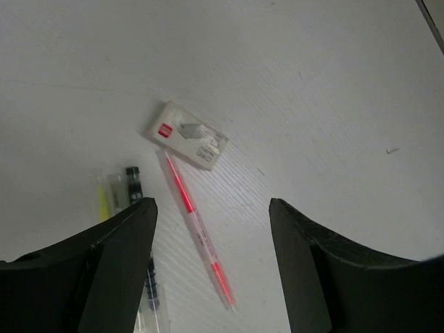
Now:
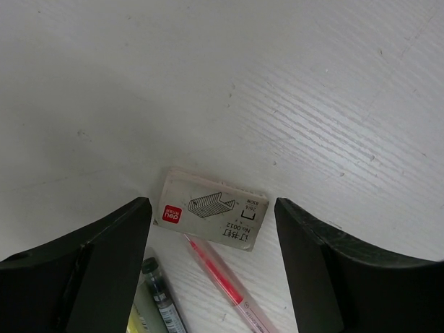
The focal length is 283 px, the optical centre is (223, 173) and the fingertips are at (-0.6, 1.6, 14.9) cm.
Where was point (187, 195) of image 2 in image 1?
[178, 120]
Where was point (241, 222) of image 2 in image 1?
[209, 147]
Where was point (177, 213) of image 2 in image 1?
[169, 131]
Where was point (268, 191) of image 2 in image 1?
[227, 134]
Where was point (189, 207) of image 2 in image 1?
[178, 129]
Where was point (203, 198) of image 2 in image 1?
[188, 125]
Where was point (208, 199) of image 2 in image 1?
[192, 126]
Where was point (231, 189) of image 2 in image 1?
[207, 124]
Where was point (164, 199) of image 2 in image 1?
[162, 118]
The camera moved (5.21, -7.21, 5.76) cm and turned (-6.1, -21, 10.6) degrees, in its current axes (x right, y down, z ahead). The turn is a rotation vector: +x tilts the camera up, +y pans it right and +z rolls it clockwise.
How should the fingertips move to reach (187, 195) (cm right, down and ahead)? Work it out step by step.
In image 1: (178, 120)
Lens distortion: small
With the camera's turn undone = (178, 120) rotated by (6.1, 21, -10.6) degrees = (270, 87)
Disparity in y = 87 - 195 = -108 px
Pixels from centre = 87 - 173 = -86 px
Depth = (focal length * move down - pixels from centre * move ahead) / disparity = (283 * (-7.21) - (-86) * 5.76) / (-108) = (-2040.43 - (-495.36)) / (-108) = -1545.07 / (-108) = 14.3 cm
Right of the camera = (x - centre x) * depth / focal length = (187 - 223) * 14.3 / 283 = -1.8 cm
Down from the camera = (y - centre y) * depth / focal length = (195 - 173) * 14.3 / 283 = 1.1 cm
Offset = (right, down, depth) - fingertips = (-1.8, 1.1, 14.3) - (-0.6, 1.6, 14.9) = (-1.2, -0.5, -0.6) cm
Between the fingers? yes
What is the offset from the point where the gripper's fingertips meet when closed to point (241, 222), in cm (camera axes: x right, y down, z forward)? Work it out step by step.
In image 1: (209, 147)
Lens distortion: small
With the camera's turn undone = (209, 147) rotated by (6.1, 21, -10.6) degrees = (308, 107)
Disparity in y = 107 - 222 = -115 px
Pixels from centre = 107 - 173 = -66 px
Depth = (focal length * move down - pixels from centre * move ahead) / disparity = (283 * (-7.21) - (-66) * 5.76) / (-115) = (-2040.43 - (-380.16)) / (-115) = -1660.27 / (-115) = 14.4 cm
Right of the camera = (x - centre x) * depth / focal length = (241 - 223) * 14.4 / 283 = 0.9 cm
Down from the camera = (y - centre y) * depth / focal length = (222 - 173) * 14.4 / 283 = 2.5 cm
Offset = (right, down, depth) - fingertips = (0.9, 2.5, 14.4) - (-0.6, 1.6, 14.9) = (1.5, 0.9, -0.5) cm
Between the fingers? yes
